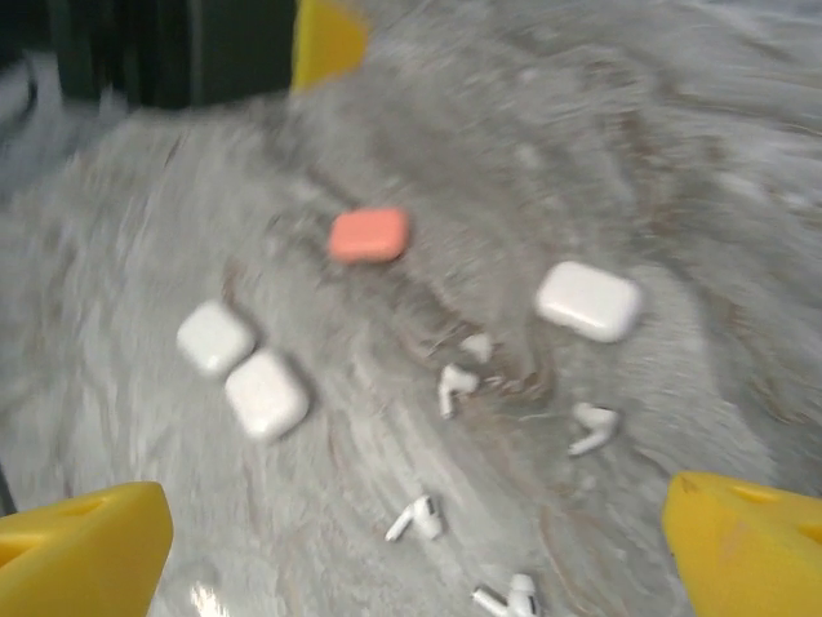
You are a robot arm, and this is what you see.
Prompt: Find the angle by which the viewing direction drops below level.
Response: approx. 54 deg

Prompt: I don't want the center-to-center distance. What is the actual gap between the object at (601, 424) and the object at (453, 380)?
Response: approx. 5.6 cm

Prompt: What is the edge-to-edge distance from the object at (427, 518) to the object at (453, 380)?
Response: approx. 5.0 cm

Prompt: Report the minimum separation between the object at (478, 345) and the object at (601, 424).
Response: approx. 6.1 cm

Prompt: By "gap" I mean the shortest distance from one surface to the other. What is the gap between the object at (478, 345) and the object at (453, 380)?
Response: approx. 1.5 cm

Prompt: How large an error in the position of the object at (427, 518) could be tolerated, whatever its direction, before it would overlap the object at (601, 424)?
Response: approx. 7.8 cm

